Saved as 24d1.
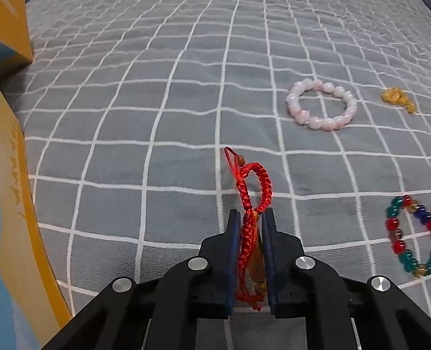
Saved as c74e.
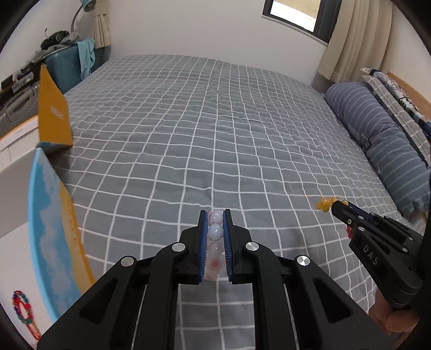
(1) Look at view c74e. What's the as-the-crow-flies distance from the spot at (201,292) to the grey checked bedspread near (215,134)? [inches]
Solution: 13.3 inches.
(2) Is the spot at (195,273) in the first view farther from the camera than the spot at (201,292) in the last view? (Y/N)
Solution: N.
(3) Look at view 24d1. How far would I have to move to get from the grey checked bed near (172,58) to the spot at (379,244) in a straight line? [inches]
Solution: 10.3 inches.
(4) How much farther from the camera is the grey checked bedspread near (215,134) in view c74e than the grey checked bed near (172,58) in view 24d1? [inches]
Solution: 6.2 inches.
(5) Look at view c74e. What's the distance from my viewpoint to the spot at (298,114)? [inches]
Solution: 24.9 inches.
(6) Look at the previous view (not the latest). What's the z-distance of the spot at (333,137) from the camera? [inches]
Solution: 7.2 inches.
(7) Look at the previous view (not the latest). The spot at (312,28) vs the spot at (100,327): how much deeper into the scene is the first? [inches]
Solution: 10.3 inches.
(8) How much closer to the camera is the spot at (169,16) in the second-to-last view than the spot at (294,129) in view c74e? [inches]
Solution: 8.2 inches.
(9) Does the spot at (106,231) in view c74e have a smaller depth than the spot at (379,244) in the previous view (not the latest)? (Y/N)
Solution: N.
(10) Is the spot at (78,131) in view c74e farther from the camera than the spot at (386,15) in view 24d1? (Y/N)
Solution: N.
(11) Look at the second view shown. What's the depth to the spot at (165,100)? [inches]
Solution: 19.9 inches.
